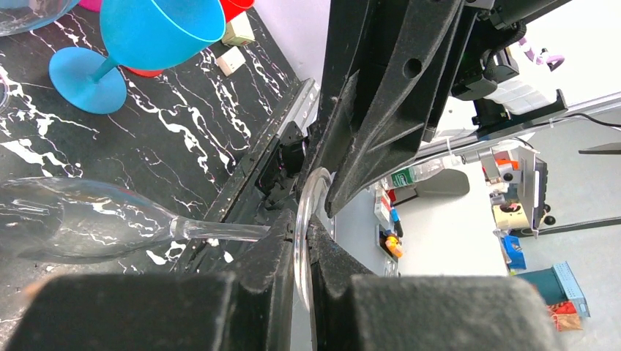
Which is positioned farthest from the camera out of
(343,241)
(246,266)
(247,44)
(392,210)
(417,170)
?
(392,210)

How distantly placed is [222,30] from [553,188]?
10.345ft

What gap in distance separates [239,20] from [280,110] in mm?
179

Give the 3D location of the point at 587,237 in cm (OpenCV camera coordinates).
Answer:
(207.8, 43.1, 229.4)

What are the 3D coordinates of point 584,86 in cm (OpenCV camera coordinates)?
(55.2, -18.2, 61.6)

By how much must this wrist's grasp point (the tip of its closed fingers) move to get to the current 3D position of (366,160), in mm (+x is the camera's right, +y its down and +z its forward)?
(34, -27, 14)

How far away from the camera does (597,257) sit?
7.123ft

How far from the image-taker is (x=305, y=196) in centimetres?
14.6

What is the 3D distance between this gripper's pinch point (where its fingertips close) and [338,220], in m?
0.585

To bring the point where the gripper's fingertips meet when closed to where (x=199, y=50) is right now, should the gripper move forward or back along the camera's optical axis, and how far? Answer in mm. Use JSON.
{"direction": "forward", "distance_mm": 124}

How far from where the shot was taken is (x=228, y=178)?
0.470 metres

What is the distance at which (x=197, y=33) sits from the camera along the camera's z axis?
296 millimetres

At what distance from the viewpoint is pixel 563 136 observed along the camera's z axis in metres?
2.762

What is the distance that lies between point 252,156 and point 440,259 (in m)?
2.472

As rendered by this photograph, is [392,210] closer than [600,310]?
Yes

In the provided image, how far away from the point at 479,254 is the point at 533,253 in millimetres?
391

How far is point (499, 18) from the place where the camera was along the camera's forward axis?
202 millimetres

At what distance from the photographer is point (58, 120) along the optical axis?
30.2cm

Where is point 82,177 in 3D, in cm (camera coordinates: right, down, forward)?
(-21.9, -0.1, 30.8)

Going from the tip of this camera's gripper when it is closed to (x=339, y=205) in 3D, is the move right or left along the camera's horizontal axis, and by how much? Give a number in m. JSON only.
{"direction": "right", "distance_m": 0.020}

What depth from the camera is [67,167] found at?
298 millimetres

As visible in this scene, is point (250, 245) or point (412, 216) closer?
point (250, 245)

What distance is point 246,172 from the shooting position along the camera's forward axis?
0.510 m

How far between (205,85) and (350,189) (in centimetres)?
39.3

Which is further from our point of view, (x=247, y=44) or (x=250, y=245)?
(x=247, y=44)

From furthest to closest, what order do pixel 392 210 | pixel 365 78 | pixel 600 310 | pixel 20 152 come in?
1. pixel 600 310
2. pixel 392 210
3. pixel 20 152
4. pixel 365 78

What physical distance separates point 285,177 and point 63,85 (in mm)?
349
